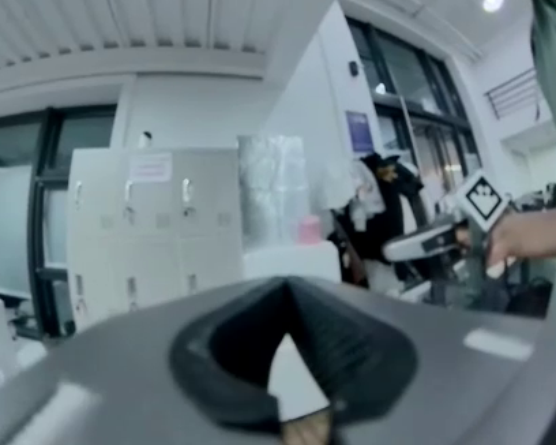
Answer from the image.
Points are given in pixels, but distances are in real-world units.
Query: Give an estimate of the distance between point (431,156) and point (432,66).
Result: Roughly 2.50 meters
Query: Give an estimate of the distance between point (138,118) and point (374,199).
Result: Roughly 1.87 meters
Query: Give an estimate of the distance between point (416,75) and point (149,71).
Result: Roughly 4.37 meters
Query: Tell me if point (416,75) is farther away than point (138,118).
Result: Yep
Query: Point (431,156) — depth?
Result: Roughly 2.61 meters
